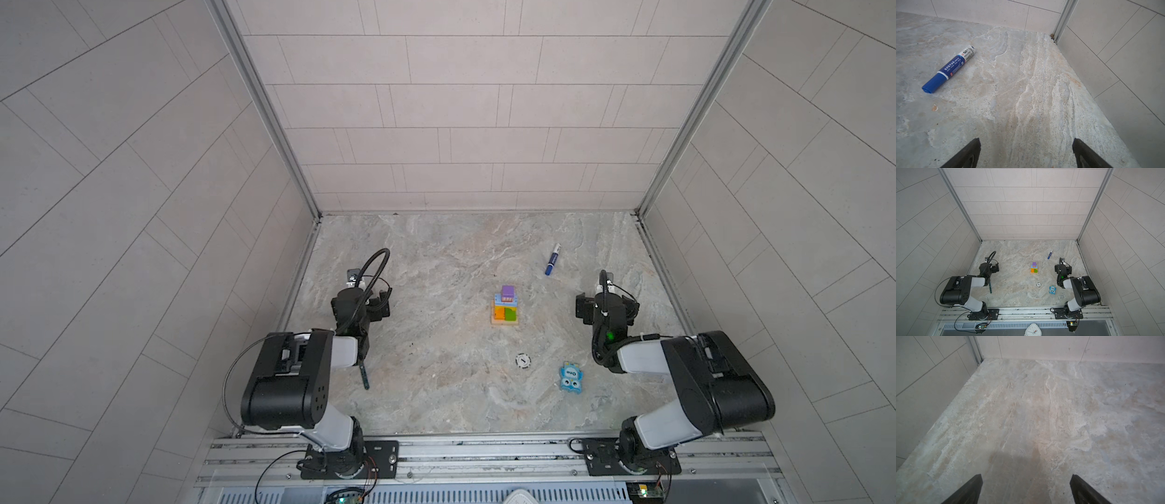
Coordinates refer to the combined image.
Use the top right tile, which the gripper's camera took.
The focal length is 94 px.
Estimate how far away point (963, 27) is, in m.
0.299
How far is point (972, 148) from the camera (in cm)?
8.0
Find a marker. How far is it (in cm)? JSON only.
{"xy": [949, 69], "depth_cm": 17.6}
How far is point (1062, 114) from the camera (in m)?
0.202
